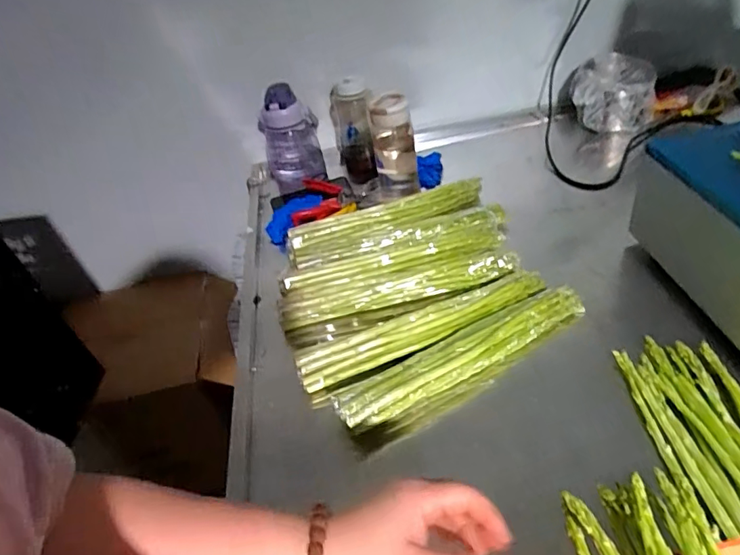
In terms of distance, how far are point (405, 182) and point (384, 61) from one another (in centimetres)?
24.9

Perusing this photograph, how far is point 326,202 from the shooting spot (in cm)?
99.8

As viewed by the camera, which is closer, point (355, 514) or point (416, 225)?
point (355, 514)

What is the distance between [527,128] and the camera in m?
1.115

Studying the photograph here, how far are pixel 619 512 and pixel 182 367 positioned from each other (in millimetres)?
1014

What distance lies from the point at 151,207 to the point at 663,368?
1.037m

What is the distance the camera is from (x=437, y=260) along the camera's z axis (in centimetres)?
79.8

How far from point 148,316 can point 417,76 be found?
0.845 metres

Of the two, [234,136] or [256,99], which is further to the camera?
[234,136]

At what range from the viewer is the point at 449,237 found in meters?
0.838

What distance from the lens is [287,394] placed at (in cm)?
111.0

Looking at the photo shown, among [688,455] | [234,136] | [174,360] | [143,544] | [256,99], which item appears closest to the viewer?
[143,544]

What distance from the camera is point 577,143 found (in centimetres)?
112.8

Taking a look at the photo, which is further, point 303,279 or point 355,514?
point 303,279

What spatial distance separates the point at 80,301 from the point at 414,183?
2.870 ft

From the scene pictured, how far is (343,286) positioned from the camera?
769 mm

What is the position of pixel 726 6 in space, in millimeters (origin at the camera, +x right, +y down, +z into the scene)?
(783, -596, 1080)

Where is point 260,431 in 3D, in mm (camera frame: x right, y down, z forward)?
(-232, 329, 1112)

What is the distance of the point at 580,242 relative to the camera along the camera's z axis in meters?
1.298

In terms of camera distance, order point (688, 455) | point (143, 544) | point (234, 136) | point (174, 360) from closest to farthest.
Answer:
point (143, 544)
point (688, 455)
point (234, 136)
point (174, 360)

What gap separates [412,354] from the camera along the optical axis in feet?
2.146

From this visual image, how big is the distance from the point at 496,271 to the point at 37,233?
100.1cm

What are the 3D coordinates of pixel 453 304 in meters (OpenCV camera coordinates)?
(0.116, 0.037, 0.701)
